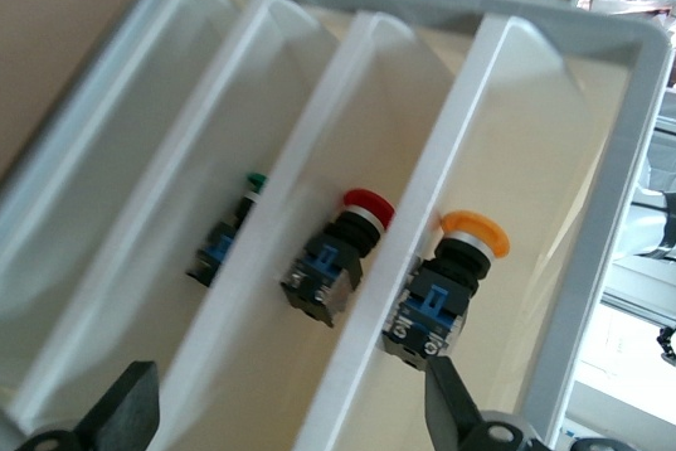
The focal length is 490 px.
**Question:** To give the orange-capped button at <452, 271> more sideways clearance from the red-capped button at <340, 253>, which way should the orange-capped button at <452, 271> be slid in the image, left or right?
**Answer:** right

**Question:** In the picture, is moving to the uppermost drawer at <546, 169> from the centre a move away from or towards the left edge?
**Answer:** away from

**Question:** If the orange-capped button at <452, 271> stays put and the red-capped button at <340, 253> is nudged so they touch, which way is the red-capped button at <340, 253> nudged, right or left, as the camera sees it?
**Answer:** right

